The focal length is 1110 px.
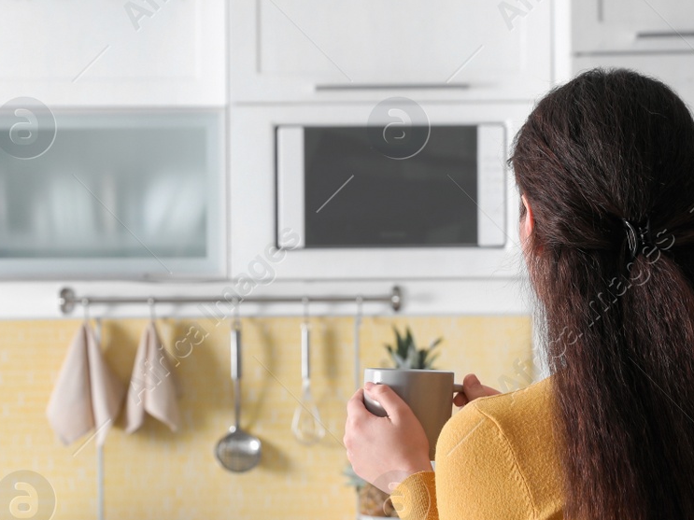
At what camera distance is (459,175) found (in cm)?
261

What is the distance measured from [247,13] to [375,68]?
1.04 feet

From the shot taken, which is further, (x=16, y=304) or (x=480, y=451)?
(x=16, y=304)

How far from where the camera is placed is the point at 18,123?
251 cm

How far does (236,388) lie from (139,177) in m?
0.60

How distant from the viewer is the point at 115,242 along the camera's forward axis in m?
2.54

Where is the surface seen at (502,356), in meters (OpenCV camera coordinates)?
(0.38, 0.24, 2.85)

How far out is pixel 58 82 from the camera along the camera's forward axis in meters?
2.51

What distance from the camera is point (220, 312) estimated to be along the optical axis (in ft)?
9.04

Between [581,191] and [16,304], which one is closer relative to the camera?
[581,191]

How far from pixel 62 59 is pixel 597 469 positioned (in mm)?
1910

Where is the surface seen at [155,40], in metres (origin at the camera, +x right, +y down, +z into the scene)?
(-0.44, -0.50, 2.54)

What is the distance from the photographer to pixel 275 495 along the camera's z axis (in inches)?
110

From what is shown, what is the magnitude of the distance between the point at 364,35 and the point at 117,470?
1.22 metres

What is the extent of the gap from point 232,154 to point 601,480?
1748 mm

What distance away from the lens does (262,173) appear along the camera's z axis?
2.55 m

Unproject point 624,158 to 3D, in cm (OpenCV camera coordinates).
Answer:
(23, -8, 95)

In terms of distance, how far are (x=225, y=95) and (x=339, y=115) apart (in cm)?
26

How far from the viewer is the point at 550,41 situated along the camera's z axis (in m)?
2.62

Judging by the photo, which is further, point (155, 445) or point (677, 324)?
point (155, 445)

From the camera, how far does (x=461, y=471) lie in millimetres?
938
